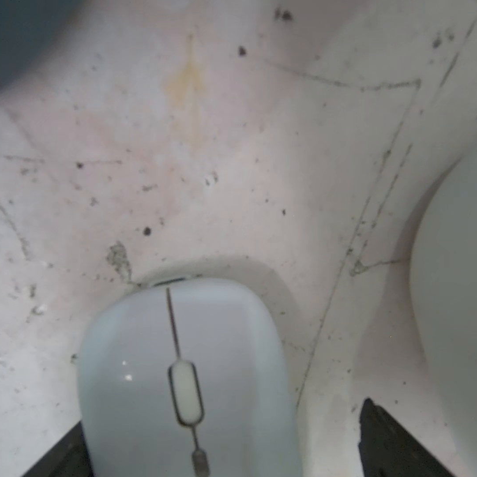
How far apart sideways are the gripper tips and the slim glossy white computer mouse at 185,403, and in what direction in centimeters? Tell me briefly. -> Close to 1.3 cm to the left.
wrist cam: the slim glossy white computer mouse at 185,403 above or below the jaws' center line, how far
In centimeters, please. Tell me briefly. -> Just 2.4 cm up.
